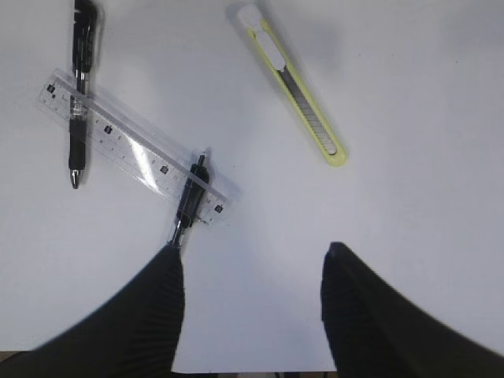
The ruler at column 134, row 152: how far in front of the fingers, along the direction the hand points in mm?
171 mm

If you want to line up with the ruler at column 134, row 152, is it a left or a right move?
Left

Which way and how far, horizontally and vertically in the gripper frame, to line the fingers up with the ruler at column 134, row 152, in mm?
Left by 82 mm / down by 31 mm

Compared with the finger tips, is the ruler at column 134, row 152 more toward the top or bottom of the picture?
Top

